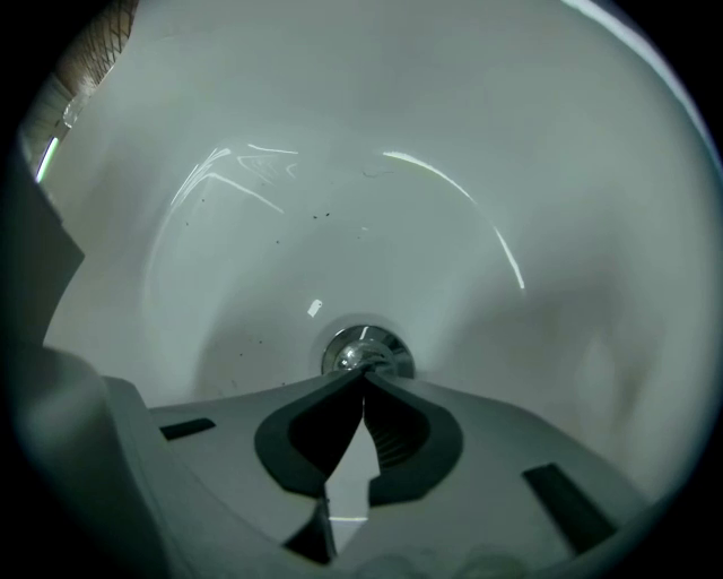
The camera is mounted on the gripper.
Can you tell how far the point at (x=392, y=281) is from the camera? Answer in inches. Answer in a sentence.
I'd estimate 4.7 inches.
What's the depth to the point at (x=372, y=182)? Answer in inches. Tell me briefly.
5.1 inches from the camera.
For this image, is the camera closer to the point at (x=302, y=245) or not, when compared with the point at (x=402, y=243)? Yes or no?
No
Would you say the point at (x=373, y=234) sits under 2.7 inches away from the camera? Yes or no?
No
